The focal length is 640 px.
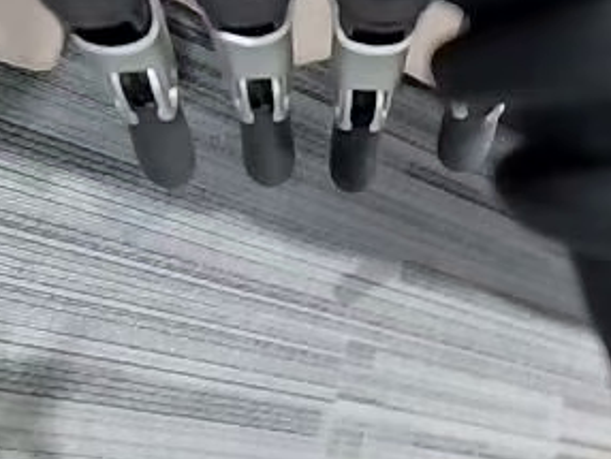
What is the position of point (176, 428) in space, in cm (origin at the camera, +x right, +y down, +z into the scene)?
(-11.7, 18.0, 58.5)

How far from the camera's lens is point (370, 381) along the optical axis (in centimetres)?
67.1

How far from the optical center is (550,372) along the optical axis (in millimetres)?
772

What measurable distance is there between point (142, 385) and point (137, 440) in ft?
0.159

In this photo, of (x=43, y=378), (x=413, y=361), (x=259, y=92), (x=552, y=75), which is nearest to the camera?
(x=552, y=75)

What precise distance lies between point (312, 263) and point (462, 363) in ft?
0.717

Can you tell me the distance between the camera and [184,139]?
161 millimetres

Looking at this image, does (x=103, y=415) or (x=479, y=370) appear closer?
(x=103, y=415)

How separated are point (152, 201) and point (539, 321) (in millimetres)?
476

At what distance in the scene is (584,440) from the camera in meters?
0.795

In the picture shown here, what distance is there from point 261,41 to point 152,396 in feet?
1.617

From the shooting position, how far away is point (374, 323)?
2.218ft

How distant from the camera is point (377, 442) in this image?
26.48 inches

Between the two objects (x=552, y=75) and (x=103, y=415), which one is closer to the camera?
(x=552, y=75)

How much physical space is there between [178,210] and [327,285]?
0.553 ft

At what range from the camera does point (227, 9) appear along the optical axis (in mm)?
132

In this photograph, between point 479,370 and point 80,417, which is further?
point 479,370

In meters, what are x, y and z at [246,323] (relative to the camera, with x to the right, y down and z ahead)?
(-0.056, 0.090, 0.618)

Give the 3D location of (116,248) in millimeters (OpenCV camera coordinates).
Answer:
(-166, 17, 572)

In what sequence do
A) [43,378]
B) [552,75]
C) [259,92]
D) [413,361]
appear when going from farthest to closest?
1. [413,361]
2. [43,378]
3. [259,92]
4. [552,75]

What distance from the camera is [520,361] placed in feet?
2.477

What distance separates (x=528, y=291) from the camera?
76.2 centimetres

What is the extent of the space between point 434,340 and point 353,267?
130 millimetres
